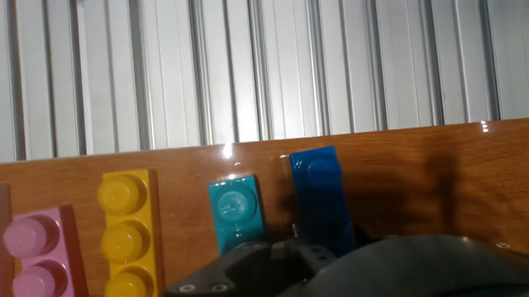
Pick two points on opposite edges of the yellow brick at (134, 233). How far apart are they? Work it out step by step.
Physical span ≈ 3.8 cm
Endpoints: (104, 236), (160, 232)
Apparent span = sqrt((160 - 104)^2 + (236 - 232)^2) = 56 px
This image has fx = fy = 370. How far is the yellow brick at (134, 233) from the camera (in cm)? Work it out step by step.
Depth = focal length * physical span / apparent span = 370 * 3.8 / 56 = 25.1 cm
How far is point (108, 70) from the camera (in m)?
0.283
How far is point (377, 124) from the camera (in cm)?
28.9
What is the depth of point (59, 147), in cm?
28.0
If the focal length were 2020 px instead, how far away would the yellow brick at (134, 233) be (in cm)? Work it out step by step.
Depth = focal length * physical span / apparent span = 2020 * 3.8 / 56 = 137.1 cm
